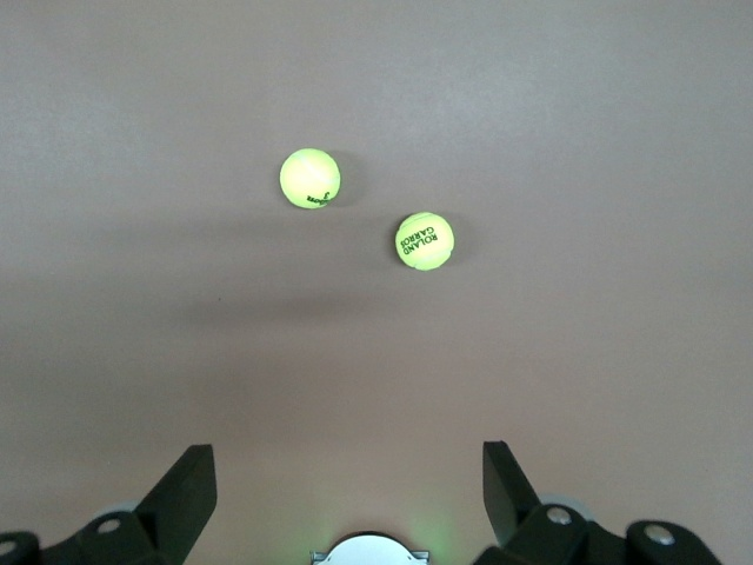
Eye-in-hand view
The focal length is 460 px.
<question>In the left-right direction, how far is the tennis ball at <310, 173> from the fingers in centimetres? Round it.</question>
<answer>Left: 6 cm</answer>
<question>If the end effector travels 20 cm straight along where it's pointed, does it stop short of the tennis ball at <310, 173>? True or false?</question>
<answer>True</answer>
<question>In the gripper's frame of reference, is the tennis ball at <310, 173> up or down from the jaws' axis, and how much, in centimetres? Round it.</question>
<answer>Up: 14 cm</answer>
